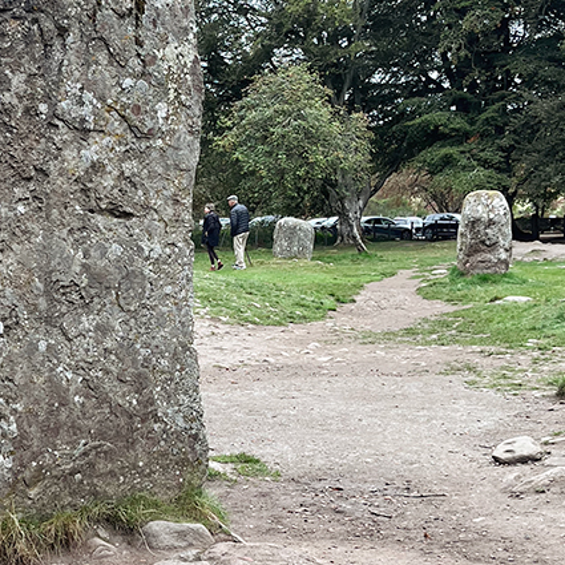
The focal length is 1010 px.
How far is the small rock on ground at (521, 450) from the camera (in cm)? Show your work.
Opposite edges: (491, 454), (542, 448)
Physical size ≈ 36.8 cm
Size in pixels = √((542 - 491)² + (454 - 448)²) = 51 px
Depth = focal length × physical size / size in pixels = 1010 × 36.8 / 51 = 728.8 cm
